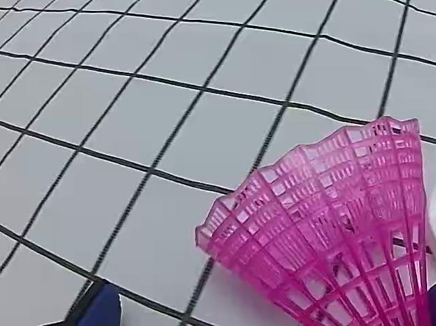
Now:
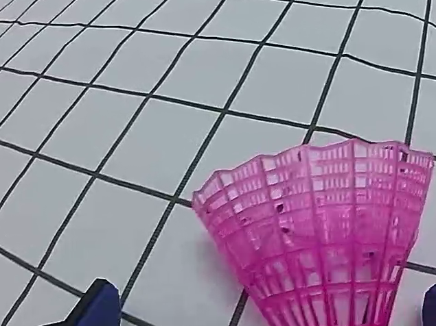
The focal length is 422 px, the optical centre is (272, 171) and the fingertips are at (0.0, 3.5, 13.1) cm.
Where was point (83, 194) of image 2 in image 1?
[67, 166]
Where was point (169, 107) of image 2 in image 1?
[151, 85]
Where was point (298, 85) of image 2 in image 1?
[275, 65]
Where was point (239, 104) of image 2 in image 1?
[218, 82]
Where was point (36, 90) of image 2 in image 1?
[27, 71]
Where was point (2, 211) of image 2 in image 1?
out of view
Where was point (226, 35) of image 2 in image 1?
[210, 18]
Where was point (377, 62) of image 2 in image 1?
[355, 43]
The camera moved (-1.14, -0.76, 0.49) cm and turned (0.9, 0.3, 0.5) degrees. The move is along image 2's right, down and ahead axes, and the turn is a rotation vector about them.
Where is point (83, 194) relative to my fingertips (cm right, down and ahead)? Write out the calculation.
In image 1: (67, 166)
Lens distortion: significant, but it mostly cancels in the depth
Corrected for the turn = (67, 166) rotated by (-0.9, -0.3, -0.5) degrees = (64, 174)
Parallax in y = 174 − 194 = -20 px
Pixels from centre = 174 − 171 = 3 px
Depth = (focal length × move down − pixels from centre × move ahead) / parallax = (422 × (-0.76) − 3 × 0.49) / (-20) = (-320.72 − 1.47) / (-20) = -322.19 / (-20) = 16.1 cm
Right of the camera ≈ -7.8 cm
Down from the camera ≈ 0.9 cm
Offset = (right, down, depth) − fingertips = (-7.8, 0.9, 16.1) − (0.0, 3.5, 13.1) = (-7.8, -2.6, 3.0) cm
If I closed now, would that point be between the fingertips? no
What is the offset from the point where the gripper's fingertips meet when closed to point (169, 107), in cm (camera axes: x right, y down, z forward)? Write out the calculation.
In image 1: (151, 85)
Lens distortion: too large to triangulate
Depth by eye ≈ 18.2 cm
Right of the camera ≈ -4.6 cm
Down from the camera ≈ -2.9 cm
Offset = (right, down, depth) − fingertips = (-4.6, -2.9, 18.2) − (0.0, 3.5, 13.1) = (-4.6, -6.4, 5.1) cm
If I closed now, would that point be between the fingertips? no
